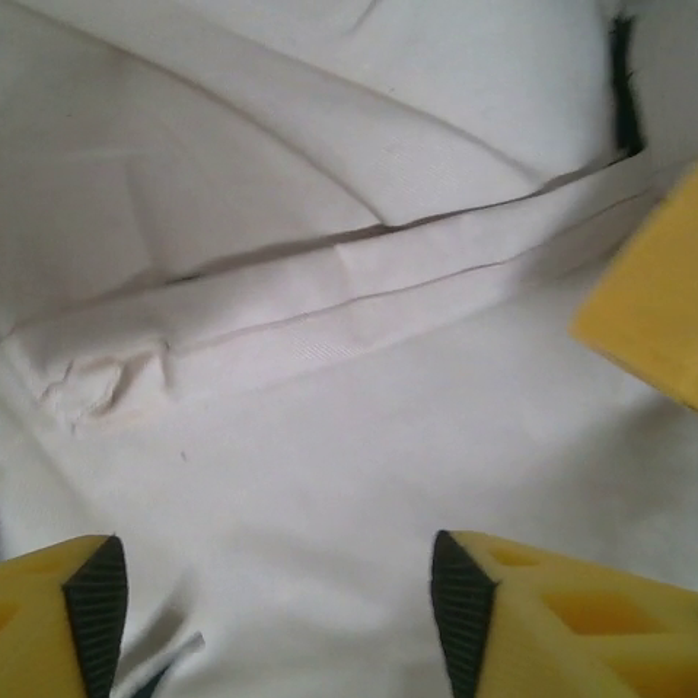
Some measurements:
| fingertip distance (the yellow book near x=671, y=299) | 14.5 centimetres |
